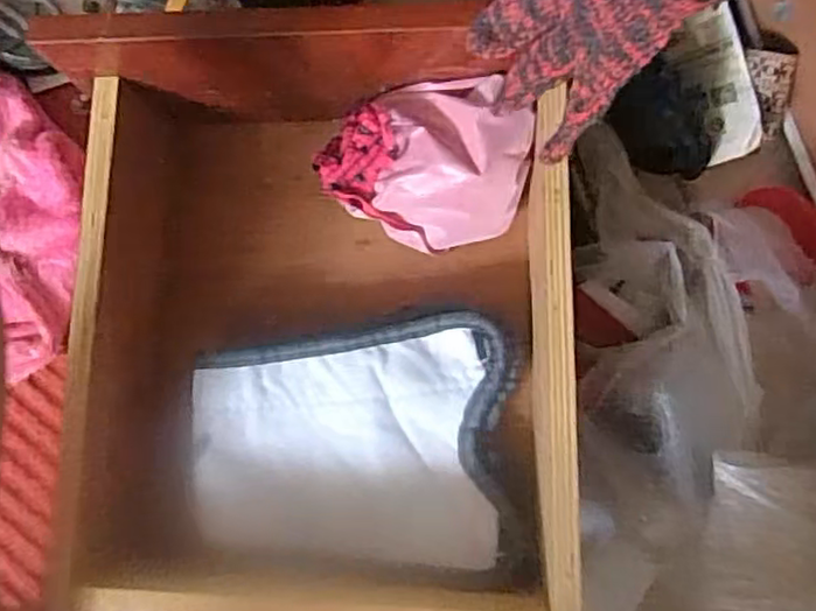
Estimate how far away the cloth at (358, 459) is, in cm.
44.5
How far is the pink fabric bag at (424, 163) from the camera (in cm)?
45.7
